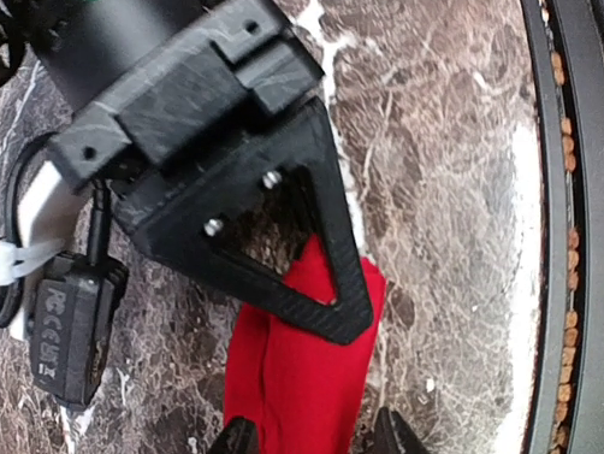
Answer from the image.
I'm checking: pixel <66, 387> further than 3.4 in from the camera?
Yes
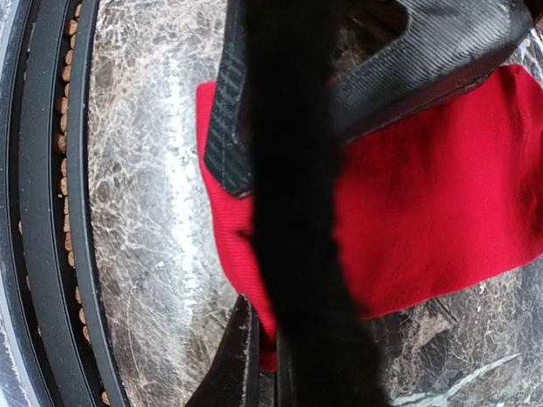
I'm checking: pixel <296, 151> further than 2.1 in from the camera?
Yes
